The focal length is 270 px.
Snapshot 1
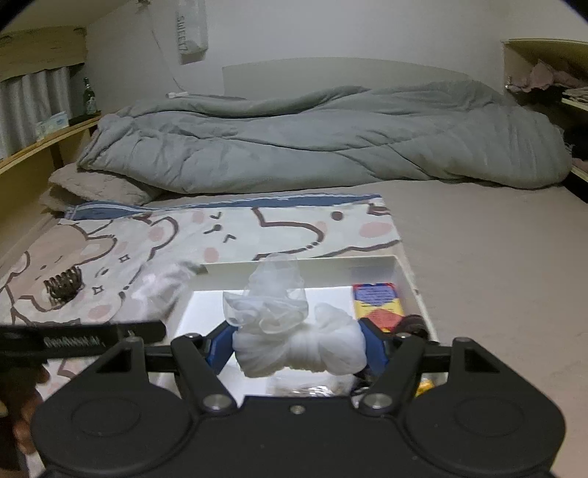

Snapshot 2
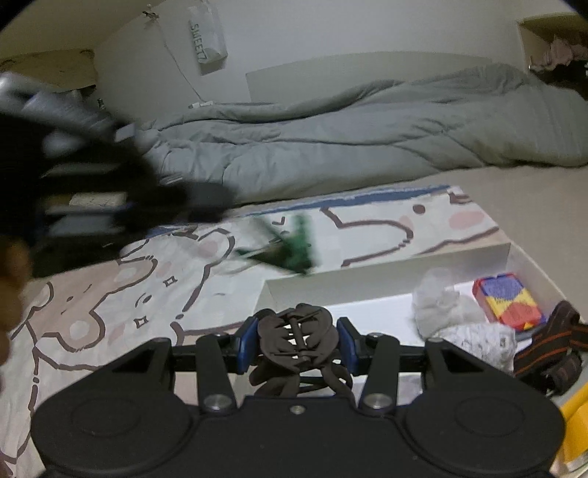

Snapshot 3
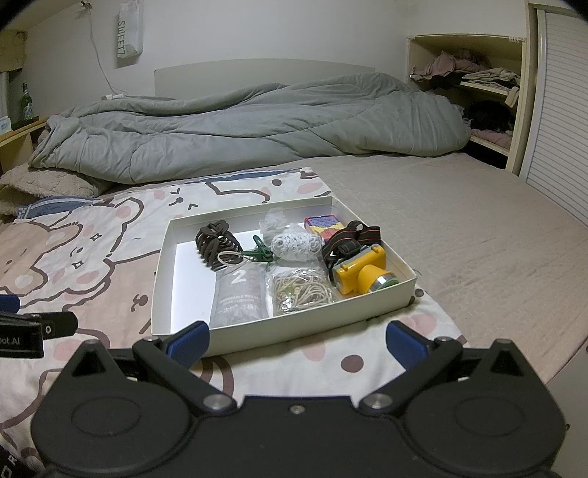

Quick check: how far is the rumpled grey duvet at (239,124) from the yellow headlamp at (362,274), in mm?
Approx. 742 millimeters
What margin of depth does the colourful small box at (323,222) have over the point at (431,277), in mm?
Approx. 86 millimeters
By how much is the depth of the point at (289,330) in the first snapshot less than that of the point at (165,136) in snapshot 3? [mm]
678 millimeters
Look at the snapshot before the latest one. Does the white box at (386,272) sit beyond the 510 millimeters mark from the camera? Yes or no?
No
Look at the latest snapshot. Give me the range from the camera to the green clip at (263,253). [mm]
Approx. 413 millimeters
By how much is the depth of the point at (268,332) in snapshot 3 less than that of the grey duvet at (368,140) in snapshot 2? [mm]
369 millimeters
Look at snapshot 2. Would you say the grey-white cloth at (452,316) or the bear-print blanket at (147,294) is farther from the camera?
The bear-print blanket
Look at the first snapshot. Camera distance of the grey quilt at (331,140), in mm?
Approx. 725 millimeters
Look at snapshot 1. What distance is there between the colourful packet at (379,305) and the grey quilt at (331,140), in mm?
Approx. 551 millimeters
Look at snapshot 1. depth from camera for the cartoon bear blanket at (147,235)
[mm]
Approx. 554 millimeters
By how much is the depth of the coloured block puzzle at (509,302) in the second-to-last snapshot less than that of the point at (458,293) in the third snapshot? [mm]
148 millimeters
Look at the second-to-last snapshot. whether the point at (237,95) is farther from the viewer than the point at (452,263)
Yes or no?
Yes
